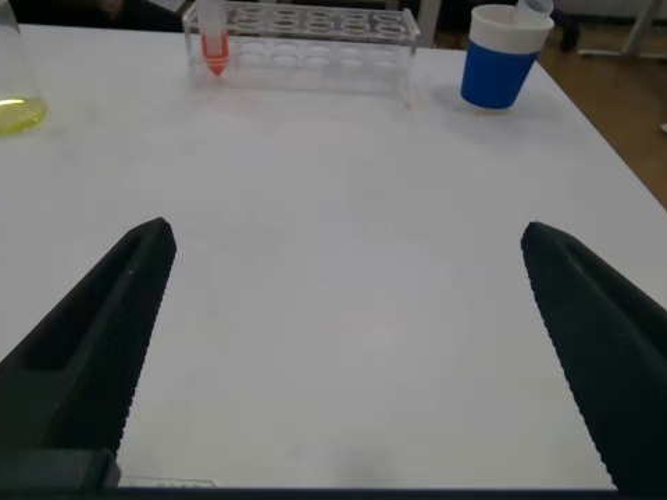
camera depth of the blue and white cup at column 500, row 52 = 43.4 centimetres.
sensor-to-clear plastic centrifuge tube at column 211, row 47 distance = 47.6 centimetres.
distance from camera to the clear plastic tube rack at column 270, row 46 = 47.3 centimetres.
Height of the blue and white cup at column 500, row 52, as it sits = 9.2 centimetres.
